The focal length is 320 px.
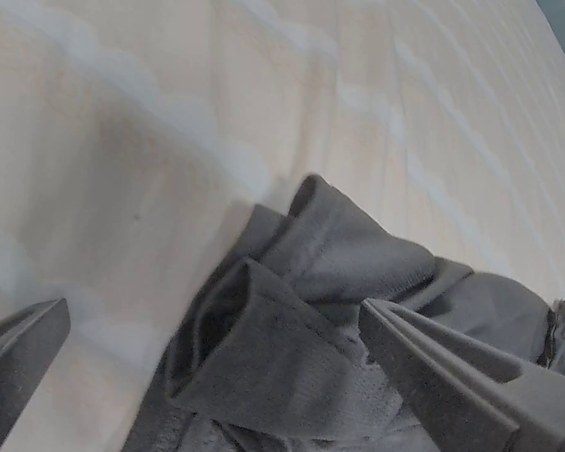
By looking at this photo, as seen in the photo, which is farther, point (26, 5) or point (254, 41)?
point (254, 41)

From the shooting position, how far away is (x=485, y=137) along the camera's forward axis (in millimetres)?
259

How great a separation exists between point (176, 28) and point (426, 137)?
0.17 m

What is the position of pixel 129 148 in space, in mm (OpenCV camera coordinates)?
(-51, -25, 96)

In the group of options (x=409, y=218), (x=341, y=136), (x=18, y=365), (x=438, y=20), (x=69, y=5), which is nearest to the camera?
(x=18, y=365)

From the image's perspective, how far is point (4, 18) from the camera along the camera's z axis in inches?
2.68

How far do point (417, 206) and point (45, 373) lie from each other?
0.19 meters

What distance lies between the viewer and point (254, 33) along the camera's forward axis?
128mm

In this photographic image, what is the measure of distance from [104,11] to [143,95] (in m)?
0.04

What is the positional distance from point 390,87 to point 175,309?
166 mm

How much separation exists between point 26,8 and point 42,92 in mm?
37

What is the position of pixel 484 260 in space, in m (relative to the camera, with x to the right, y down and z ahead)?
(0.155, 0.032, 0.235)

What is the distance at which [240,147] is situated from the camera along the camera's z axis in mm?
120

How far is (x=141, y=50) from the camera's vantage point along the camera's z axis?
0.323 feet

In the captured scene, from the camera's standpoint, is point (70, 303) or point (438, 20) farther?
point (438, 20)

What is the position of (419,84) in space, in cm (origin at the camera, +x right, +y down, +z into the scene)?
(9.8, -9.2, 20.2)

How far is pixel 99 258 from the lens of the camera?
0.296 ft

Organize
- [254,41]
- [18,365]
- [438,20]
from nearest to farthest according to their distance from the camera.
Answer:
[18,365]
[254,41]
[438,20]

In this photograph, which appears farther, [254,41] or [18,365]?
[254,41]

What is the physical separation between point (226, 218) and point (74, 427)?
8.9cm

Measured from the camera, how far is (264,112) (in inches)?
5.02

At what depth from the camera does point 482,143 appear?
252mm

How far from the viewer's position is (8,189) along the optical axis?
7.4cm
